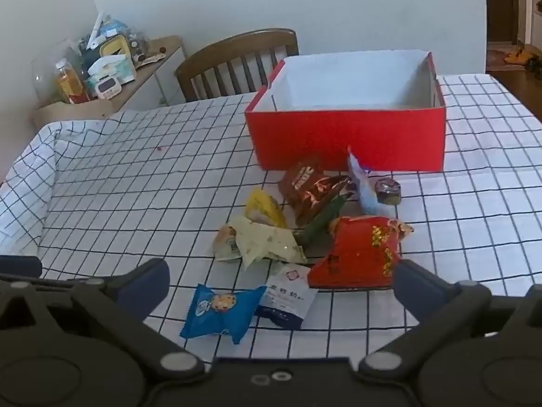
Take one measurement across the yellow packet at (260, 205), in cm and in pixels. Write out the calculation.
Actual size ≈ 5.4 cm
Edge pixels: (246, 200), (284, 215)
Size in pixels = √((284 − 246)² + (215 − 200)²) = 41 px
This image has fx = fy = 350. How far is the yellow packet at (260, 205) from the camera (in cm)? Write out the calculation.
Depth = focal length × actual size ÷ size in pixels = 350 × 5.4 ÷ 41 = 46.1 cm
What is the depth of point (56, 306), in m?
0.070
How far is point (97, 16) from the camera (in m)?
1.236
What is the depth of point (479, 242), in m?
0.361
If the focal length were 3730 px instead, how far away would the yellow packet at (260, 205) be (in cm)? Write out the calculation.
Depth = focal length × actual size ÷ size in pixels = 3730 × 5.4 ÷ 41 = 491.3 cm
